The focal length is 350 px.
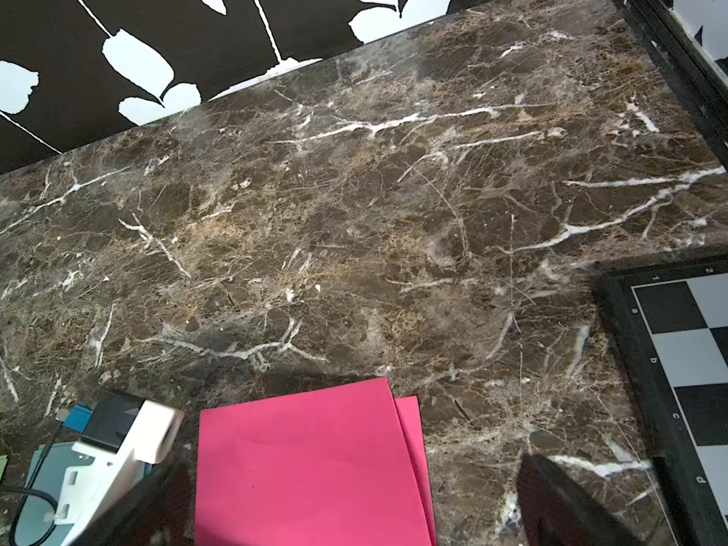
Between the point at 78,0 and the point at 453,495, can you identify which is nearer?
the point at 453,495

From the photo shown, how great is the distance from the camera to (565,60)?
0.391m

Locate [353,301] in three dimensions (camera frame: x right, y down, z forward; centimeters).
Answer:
(-1.1, 2.5, 34.2)

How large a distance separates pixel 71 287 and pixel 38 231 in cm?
14.2

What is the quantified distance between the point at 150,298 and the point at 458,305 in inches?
13.53

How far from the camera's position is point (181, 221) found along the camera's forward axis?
43.9cm

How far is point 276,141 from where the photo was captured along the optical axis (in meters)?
0.450

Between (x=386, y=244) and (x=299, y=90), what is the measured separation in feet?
0.864

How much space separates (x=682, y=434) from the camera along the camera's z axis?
22.6cm

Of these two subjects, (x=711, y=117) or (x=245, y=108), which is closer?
(x=711, y=117)

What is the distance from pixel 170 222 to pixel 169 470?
1.390 ft

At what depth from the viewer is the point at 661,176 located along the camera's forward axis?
0.318 metres

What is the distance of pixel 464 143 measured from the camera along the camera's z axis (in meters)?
0.382

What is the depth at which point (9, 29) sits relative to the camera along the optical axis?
0.431m

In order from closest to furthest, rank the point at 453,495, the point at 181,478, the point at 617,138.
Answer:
1. the point at 181,478
2. the point at 453,495
3. the point at 617,138

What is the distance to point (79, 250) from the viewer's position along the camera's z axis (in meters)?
0.465

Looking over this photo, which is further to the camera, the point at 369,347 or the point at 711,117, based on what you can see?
the point at 711,117

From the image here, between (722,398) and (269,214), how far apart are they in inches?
15.76

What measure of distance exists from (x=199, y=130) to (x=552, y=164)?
455mm

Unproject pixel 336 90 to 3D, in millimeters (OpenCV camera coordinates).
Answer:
(-37, -224, 461)

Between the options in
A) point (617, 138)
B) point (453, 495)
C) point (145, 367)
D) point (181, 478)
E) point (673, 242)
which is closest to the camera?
point (181, 478)

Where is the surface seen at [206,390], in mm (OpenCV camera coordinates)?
(-156, 107, 342)

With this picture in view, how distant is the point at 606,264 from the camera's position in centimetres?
30.3
